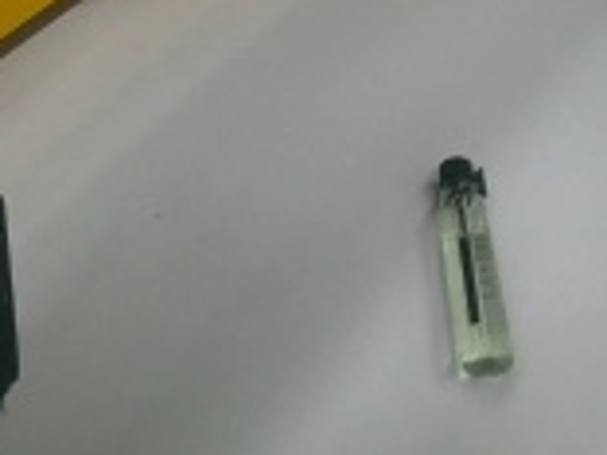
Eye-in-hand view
Which is nearest the camera out of the spot at (208, 75) and the spot at (157, 324)? Return JSON.
Answer:
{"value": "spot at (157, 324)"}
Let me know the depth of the spot at (597, 25). Report lengths in metres. Return JSON.
Answer:
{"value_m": 0.237}
How far is the spot at (593, 9) from where the picture was taken in metres? Return JSON.
Answer:
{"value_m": 0.241}
Check: the spot at (367, 33) nearer than 0.1 meters to camera? Return JSON.
Answer:
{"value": false}
What's nearer the camera in this picture, the spot at (282, 83) or the spot at (161, 235)? Return JSON.
Answer:
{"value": "spot at (161, 235)"}
